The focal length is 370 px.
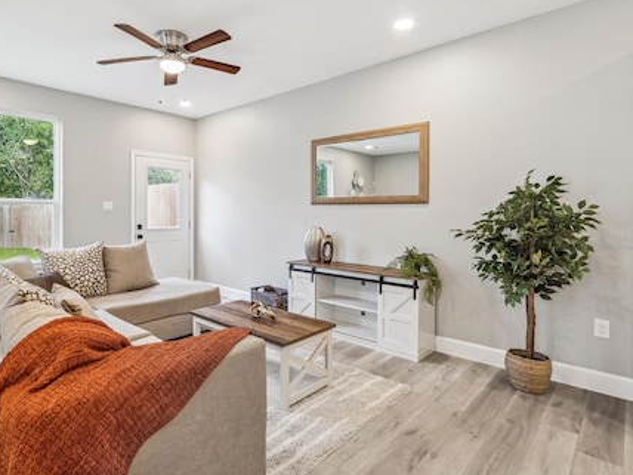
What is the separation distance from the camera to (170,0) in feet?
7.96

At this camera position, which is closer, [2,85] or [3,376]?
[3,376]

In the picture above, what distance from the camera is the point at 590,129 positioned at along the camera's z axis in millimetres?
2904

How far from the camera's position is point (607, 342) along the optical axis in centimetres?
293

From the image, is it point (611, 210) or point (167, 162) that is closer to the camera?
point (611, 210)

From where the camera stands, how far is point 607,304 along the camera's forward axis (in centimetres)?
292

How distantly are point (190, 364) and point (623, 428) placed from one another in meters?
2.58

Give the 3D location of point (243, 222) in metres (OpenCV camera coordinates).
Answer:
(-1.06, -0.22, 5.13)

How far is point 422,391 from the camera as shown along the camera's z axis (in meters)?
2.83

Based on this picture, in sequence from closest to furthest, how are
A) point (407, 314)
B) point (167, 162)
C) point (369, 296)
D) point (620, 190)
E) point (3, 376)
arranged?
point (3, 376) < point (620, 190) < point (407, 314) < point (369, 296) < point (167, 162)

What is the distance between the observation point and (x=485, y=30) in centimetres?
321

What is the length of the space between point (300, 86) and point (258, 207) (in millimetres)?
1638

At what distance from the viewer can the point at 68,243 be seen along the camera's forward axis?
4.27m

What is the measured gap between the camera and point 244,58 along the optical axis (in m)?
3.47

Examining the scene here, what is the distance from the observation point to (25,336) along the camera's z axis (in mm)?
1270

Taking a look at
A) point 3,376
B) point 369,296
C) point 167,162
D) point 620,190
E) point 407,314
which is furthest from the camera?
point 167,162

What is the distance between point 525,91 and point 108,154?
4639mm

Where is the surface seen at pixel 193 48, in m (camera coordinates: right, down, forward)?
(-0.97, -1.46, 2.69)

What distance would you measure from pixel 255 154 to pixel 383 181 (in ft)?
6.36

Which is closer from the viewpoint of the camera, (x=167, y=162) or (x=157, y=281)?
(x=157, y=281)

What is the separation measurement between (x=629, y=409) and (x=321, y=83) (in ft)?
12.3

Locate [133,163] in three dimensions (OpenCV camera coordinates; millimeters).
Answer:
(-2583, -1041, 4869)

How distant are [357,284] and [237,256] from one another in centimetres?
195
